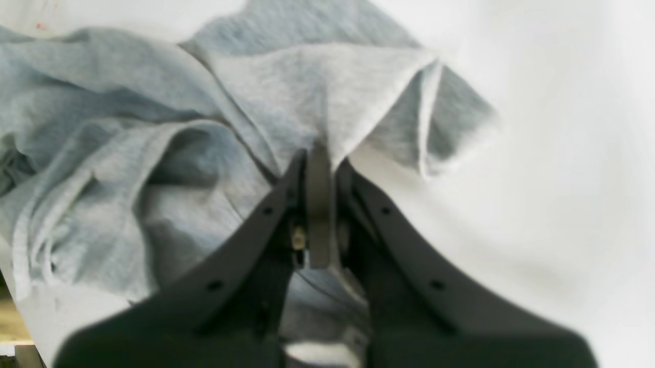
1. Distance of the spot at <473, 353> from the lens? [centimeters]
around 4 cm
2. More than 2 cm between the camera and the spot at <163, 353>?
yes
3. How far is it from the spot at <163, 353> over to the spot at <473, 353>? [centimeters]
around 4 cm
